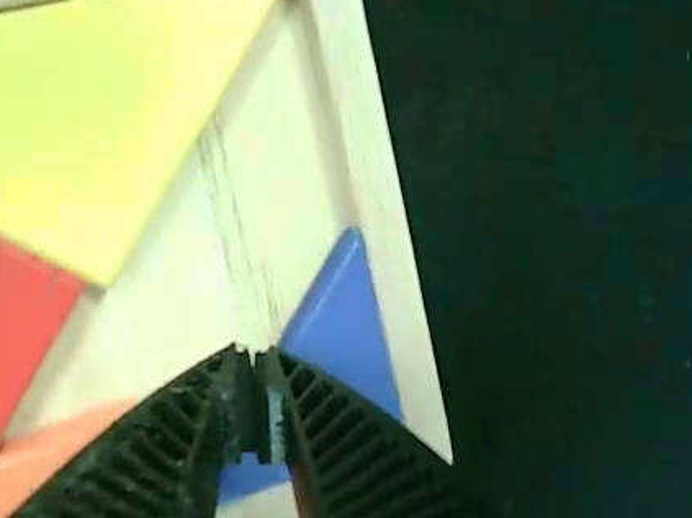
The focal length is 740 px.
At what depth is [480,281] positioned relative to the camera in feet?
0.590

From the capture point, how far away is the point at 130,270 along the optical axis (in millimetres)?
146

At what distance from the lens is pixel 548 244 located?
185mm

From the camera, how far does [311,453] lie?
10.5 centimetres

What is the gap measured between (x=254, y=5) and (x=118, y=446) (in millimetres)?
87

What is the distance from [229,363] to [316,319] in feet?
0.127

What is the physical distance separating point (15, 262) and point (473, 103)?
10.4cm

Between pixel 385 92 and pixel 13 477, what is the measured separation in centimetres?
11.0

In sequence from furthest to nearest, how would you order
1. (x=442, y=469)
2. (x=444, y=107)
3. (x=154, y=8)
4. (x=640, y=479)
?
(x=640, y=479), (x=444, y=107), (x=154, y=8), (x=442, y=469)

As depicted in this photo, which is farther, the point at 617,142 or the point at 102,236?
the point at 617,142

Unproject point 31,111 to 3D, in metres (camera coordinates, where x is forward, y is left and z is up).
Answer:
(0.133, 0.057, 0.027)

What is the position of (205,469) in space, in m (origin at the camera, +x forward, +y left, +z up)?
(0.104, 0.020, -0.030)

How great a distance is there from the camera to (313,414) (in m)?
0.111

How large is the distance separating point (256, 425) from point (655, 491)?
137 millimetres

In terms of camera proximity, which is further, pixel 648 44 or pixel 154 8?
pixel 648 44

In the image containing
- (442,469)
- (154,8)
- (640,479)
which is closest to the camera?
(442,469)

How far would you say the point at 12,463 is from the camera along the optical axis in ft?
0.462

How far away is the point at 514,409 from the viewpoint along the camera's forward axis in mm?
189

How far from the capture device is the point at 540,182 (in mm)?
181

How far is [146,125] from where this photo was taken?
140 millimetres

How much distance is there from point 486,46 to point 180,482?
0.120 m

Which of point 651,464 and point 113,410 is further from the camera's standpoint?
point 651,464

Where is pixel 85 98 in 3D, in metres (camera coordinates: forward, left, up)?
(0.135, 0.048, 0.030)
